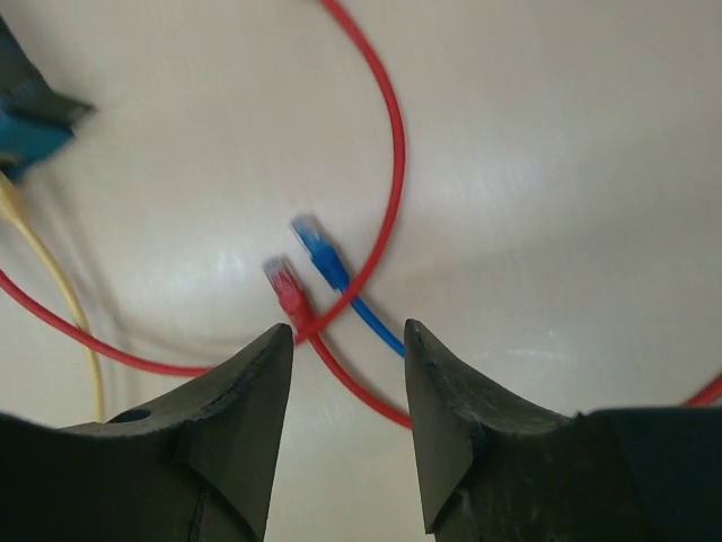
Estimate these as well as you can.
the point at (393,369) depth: 0.248 m
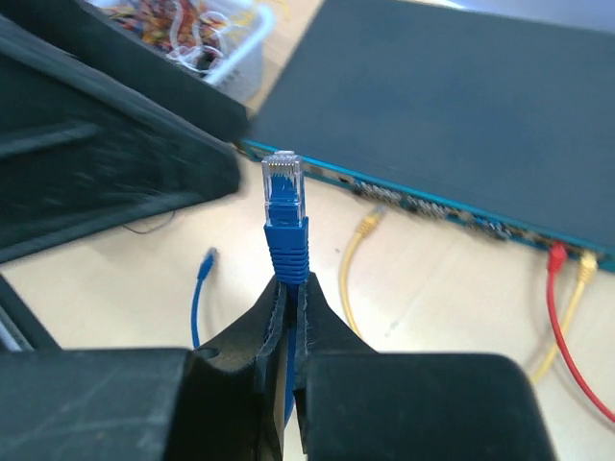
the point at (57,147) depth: 0.086 m
